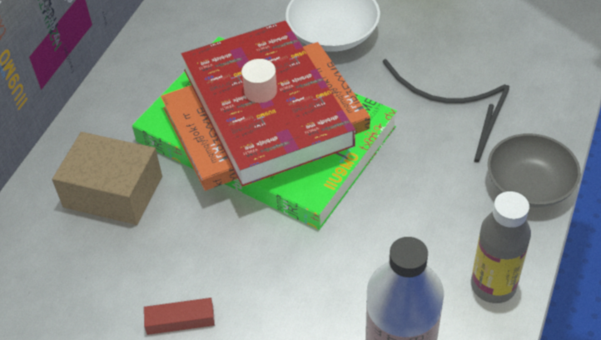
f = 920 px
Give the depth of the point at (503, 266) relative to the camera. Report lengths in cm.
84.8 cm.

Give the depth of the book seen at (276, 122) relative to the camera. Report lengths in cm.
96.3 cm.

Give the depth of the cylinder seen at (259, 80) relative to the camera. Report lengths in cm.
96.0 cm.

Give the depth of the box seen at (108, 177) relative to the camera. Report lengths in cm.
95.5 cm.

